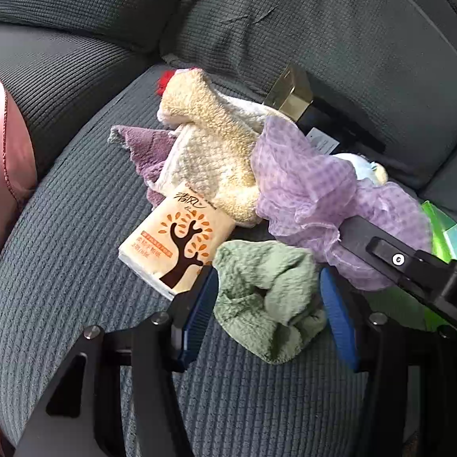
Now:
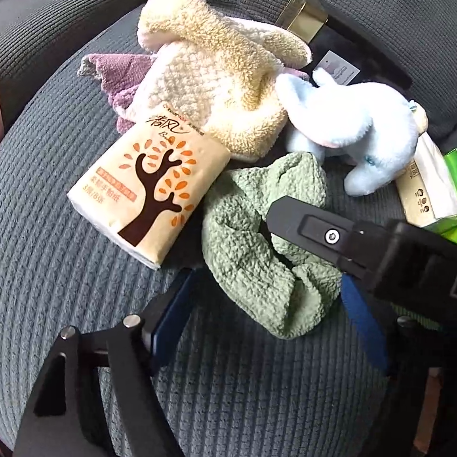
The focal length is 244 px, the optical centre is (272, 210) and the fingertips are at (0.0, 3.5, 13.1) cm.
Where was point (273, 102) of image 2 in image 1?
[267, 180]
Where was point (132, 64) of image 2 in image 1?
[154, 140]
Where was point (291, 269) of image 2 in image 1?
[274, 315]
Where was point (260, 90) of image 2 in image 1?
[256, 170]
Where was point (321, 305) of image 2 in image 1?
[300, 340]
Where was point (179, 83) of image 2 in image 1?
[195, 162]
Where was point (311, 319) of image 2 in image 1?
[293, 350]
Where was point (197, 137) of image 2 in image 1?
[211, 211]
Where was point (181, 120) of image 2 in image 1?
[200, 197]
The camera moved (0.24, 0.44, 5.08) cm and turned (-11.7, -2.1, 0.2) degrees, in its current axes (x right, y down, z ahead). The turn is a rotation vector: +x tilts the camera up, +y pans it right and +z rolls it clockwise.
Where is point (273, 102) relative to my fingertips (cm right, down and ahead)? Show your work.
In image 1: (267, 180)
Lens distortion: too large to triangulate
Estimated depth ≈ 15.2 cm
Right of the camera ≈ 0.1 cm
Down from the camera ≈ -7.2 cm
From the fingertips = (right, down, depth) − fingertips = (0.1, -7.2, 15.2) − (0.0, 3.5, 13.1) = (0.1, -10.7, 2.1) cm
Would the fingertips close on that exact spot? no
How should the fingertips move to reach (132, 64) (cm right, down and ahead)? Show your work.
In image 1: (154, 140)
Lens distortion: too large to triangulate
Estimated depth ≈ 13.2 cm
Right of the camera ≈ -10.2 cm
Down from the camera ≈ -10.6 cm
From the fingertips = (right, down, depth) − fingertips = (-10.2, -10.6, 13.2) − (0.0, 3.5, 13.1) = (-10.2, -14.1, 0.1) cm
Would the fingertips close on that exact spot? no
